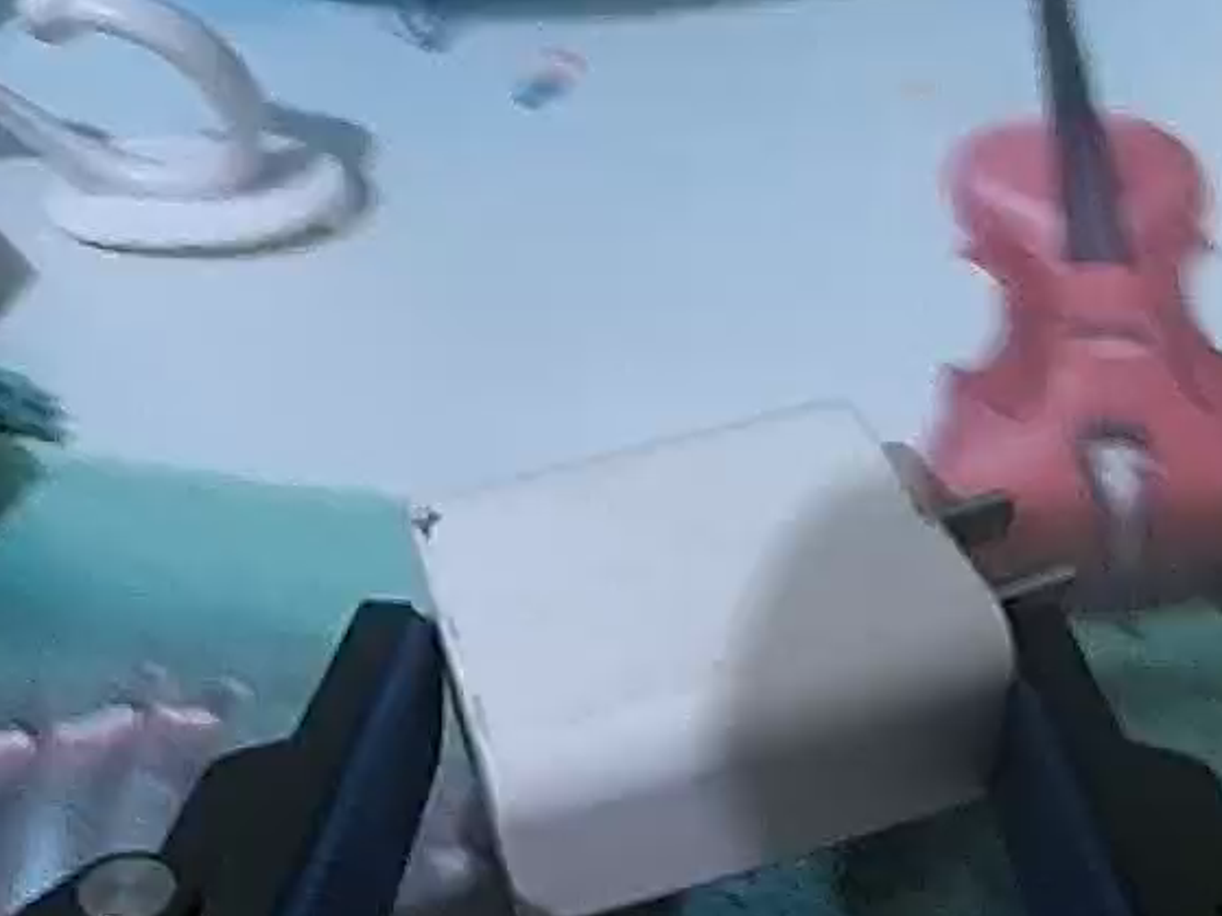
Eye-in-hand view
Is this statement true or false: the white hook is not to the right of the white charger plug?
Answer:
true
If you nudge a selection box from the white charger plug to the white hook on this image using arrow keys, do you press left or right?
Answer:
left
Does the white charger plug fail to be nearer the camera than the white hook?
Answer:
no
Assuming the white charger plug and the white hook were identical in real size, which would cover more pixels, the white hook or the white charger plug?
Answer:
the white charger plug
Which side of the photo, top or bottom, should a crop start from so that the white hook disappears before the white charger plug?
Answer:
top
